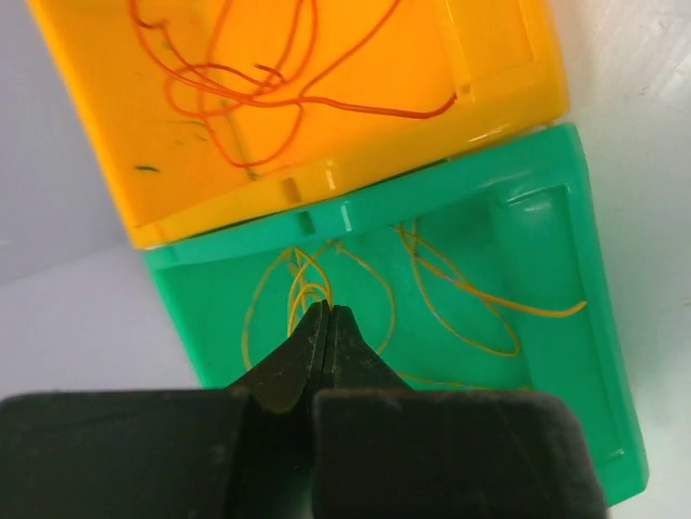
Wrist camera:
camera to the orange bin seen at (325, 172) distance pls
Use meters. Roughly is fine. 0.10 meters
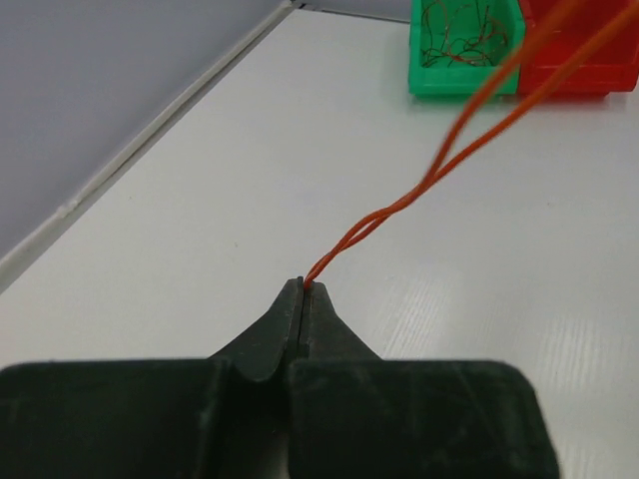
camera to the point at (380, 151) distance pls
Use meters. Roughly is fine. 0.45 meters
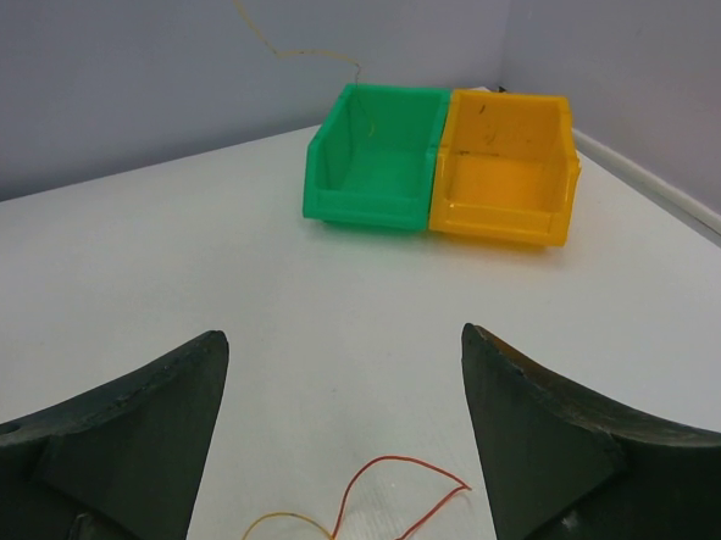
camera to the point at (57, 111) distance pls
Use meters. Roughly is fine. 0.54 meters
